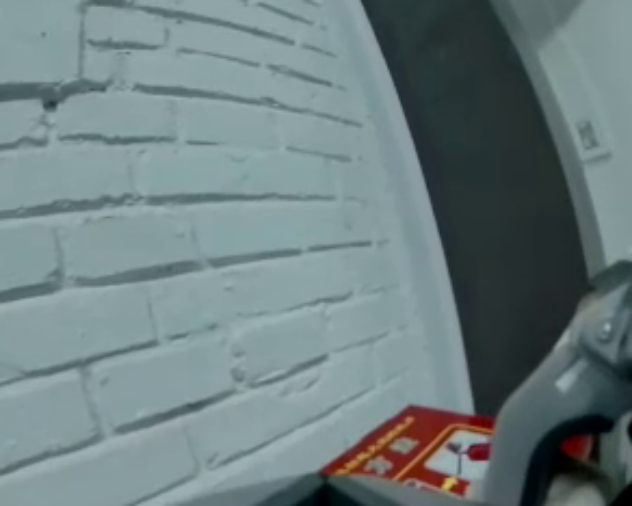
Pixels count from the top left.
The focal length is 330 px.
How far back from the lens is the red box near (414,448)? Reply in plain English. Estimated at 253 millimetres.
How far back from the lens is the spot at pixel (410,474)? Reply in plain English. Estimated at 216 millimetres.
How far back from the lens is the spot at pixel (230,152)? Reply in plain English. Estimated at 348 millimetres.
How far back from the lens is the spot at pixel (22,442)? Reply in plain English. Estimated at 164 millimetres.
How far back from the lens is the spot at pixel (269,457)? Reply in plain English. Estimated at 283 millimetres.
